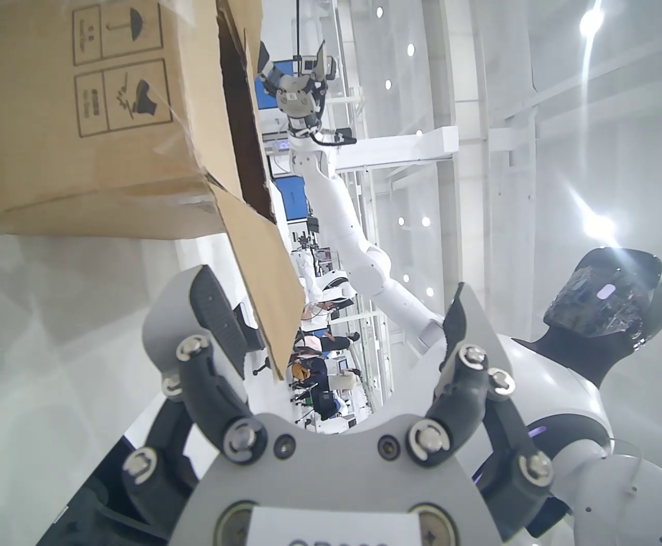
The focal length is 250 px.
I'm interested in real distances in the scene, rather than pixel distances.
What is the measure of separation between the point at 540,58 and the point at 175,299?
5801mm

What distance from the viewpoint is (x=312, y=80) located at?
1.354ft

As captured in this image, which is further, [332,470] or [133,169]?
[133,169]

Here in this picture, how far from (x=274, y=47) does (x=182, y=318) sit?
4.15 metres

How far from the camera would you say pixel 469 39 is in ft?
13.81

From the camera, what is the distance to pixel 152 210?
17.2 cm

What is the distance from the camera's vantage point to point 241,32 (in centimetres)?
29.3

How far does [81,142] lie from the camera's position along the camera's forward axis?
0.11 metres

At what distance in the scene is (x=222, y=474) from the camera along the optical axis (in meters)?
0.05

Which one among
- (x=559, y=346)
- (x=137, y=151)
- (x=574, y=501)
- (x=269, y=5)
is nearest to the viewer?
(x=137, y=151)

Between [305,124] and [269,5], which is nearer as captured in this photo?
[305,124]

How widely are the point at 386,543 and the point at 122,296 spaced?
331 mm

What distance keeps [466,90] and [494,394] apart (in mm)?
6026

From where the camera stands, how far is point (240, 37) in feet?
0.96

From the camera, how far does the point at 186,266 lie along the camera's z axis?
410 mm

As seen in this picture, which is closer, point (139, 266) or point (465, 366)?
point (465, 366)

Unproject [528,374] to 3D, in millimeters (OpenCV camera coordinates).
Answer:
(297, 159, 370)

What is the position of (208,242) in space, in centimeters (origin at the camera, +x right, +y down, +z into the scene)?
(-27.9, -6.6, 52.6)

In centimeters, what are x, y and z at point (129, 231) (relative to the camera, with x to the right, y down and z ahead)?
(-20.8, -4.0, 23.7)

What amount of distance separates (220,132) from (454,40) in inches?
242.57

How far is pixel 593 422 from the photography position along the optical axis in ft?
1.04

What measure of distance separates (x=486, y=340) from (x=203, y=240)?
536 millimetres

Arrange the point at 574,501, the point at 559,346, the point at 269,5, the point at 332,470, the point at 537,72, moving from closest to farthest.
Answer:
the point at 332,470 → the point at 574,501 → the point at 559,346 → the point at 269,5 → the point at 537,72
